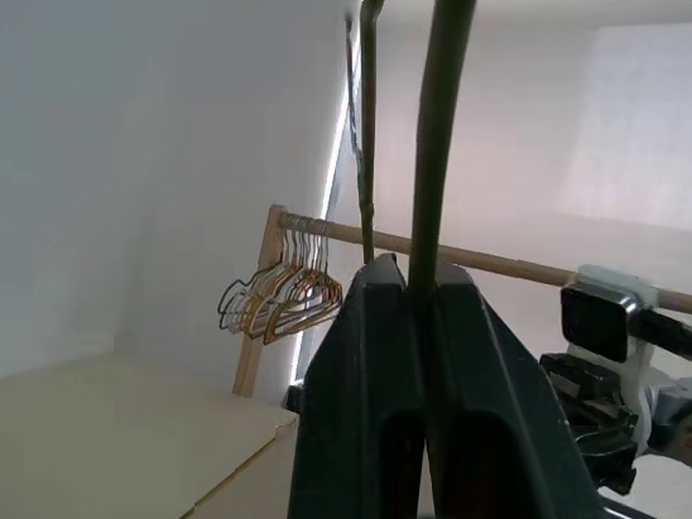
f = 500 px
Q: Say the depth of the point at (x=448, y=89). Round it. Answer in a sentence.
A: The distance from the camera to the point at (x=448, y=89) comes out to 0.06 metres.
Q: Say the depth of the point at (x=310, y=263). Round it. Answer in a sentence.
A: The distance from the camera to the point at (x=310, y=263) comes out to 0.87 metres.
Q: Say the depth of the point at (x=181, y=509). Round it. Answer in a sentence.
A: The distance from the camera to the point at (x=181, y=509) comes out to 0.52 metres.
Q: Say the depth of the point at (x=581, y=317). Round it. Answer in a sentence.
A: The distance from the camera to the point at (x=581, y=317) comes out to 0.29 metres.
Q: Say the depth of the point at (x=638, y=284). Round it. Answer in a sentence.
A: The distance from the camera to the point at (x=638, y=284) comes out to 0.28 metres.
